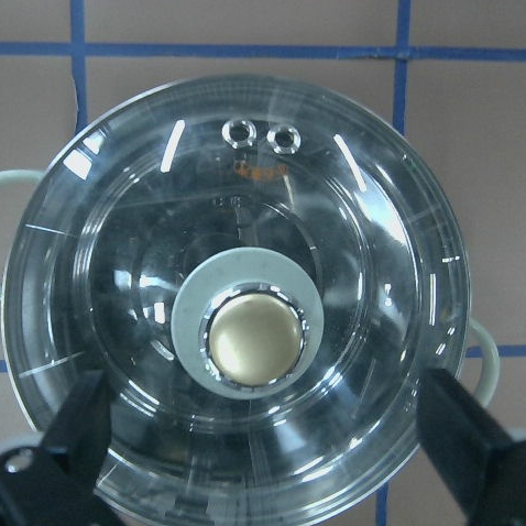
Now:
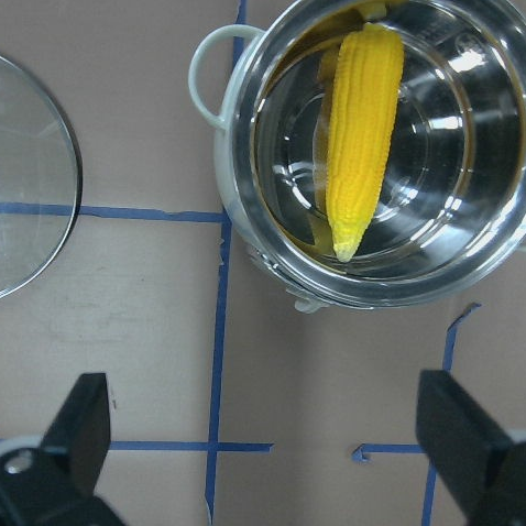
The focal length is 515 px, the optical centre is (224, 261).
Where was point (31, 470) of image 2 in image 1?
on the gripper
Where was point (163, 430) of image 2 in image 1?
out of view
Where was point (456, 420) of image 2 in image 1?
on the gripper
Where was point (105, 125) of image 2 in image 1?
out of view
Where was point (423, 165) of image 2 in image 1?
hidden
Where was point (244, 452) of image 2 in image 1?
out of view
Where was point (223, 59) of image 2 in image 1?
hidden
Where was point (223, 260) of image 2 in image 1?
hidden
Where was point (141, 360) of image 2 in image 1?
out of view
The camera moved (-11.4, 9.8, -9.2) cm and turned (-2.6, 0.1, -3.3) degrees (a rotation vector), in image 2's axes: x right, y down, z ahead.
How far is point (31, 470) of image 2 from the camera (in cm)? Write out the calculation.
Match in image 1: it moves with the camera, so can't triangulate
Depth ≈ 9.7 cm
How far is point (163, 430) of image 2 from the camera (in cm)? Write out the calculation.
Match in image 1: out of view, so can't triangulate
Depth ≈ 53.0 cm
